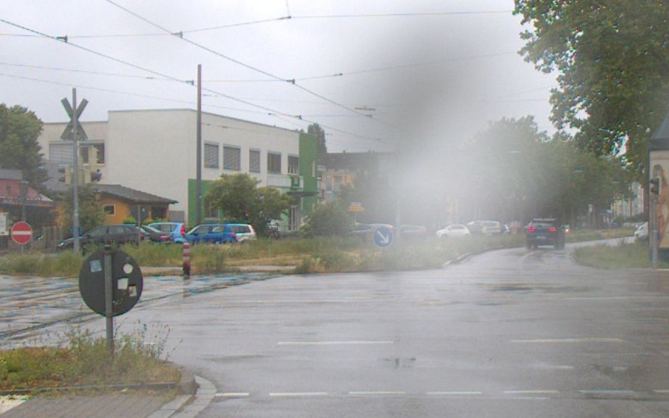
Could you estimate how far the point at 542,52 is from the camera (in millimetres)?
53133

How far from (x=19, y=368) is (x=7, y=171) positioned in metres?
57.8

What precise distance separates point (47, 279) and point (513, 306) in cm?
1739

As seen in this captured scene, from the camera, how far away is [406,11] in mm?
35792

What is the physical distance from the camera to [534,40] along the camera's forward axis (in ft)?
181

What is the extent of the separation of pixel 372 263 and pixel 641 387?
23.8 m

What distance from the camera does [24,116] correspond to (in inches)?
2712

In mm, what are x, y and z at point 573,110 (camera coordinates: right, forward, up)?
(10874, 57228, 4270)

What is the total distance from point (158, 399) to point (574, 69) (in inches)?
1745

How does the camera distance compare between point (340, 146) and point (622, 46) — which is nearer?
point (340, 146)

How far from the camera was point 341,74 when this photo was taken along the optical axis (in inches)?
1565

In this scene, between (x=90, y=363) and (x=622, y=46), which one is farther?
(x=622, y=46)

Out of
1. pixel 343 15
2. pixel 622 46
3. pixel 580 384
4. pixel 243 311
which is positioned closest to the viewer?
pixel 580 384

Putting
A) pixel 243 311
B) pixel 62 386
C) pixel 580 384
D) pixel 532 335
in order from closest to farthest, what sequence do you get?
1. pixel 62 386
2. pixel 580 384
3. pixel 532 335
4. pixel 243 311

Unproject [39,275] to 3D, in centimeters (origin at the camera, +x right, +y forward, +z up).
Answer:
(-783, 3390, -168)

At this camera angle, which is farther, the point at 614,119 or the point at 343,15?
the point at 614,119

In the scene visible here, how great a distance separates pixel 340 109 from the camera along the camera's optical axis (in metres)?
36.0

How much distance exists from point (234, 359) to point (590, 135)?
47157 millimetres

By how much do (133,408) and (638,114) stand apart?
47512 mm

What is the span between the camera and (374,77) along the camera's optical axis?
35.9m

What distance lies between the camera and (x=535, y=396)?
35.1ft

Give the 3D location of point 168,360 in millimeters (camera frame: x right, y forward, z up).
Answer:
(-1591, 12201, -1385)

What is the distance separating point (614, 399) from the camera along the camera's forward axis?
10.6 metres
